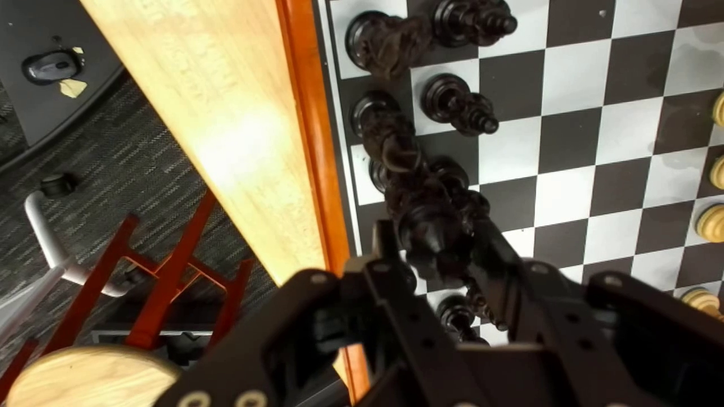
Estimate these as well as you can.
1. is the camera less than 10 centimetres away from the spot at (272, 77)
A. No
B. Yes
A. No
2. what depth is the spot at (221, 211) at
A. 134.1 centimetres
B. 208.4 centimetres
A. 134.1 centimetres
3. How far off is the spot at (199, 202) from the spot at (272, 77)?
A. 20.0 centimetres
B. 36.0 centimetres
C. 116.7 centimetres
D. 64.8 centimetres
C. 116.7 centimetres
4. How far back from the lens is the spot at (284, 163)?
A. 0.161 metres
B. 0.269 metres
B. 0.269 metres
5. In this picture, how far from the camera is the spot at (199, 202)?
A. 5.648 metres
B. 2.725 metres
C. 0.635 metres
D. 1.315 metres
D. 1.315 metres
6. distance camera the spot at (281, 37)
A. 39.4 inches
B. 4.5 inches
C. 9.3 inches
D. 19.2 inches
C. 9.3 inches
